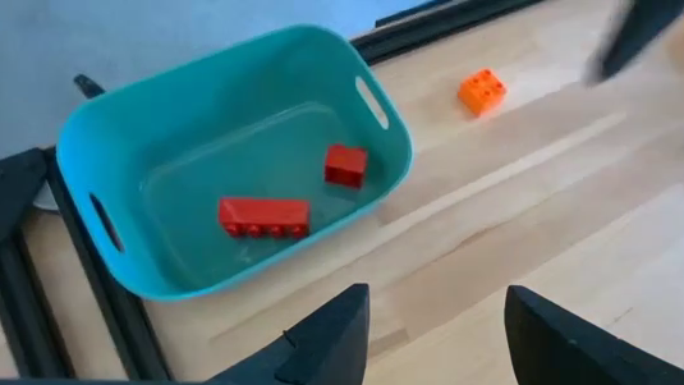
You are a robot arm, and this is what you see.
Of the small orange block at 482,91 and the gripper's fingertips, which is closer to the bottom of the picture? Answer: The gripper's fingertips
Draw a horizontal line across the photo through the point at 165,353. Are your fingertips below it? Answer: No
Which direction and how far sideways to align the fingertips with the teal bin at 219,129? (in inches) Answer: 6.4 inches to the left
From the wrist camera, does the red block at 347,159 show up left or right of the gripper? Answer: Left
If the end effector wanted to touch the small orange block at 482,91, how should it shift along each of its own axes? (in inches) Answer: 2.6 inches to the right, 1.9 inches up and 12.4 inches forward
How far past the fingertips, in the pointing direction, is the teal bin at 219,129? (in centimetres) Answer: Approx. 25.9 centimetres
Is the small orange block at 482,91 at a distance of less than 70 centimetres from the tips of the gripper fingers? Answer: Yes
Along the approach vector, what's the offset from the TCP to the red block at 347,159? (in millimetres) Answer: Approx. 238 millimetres
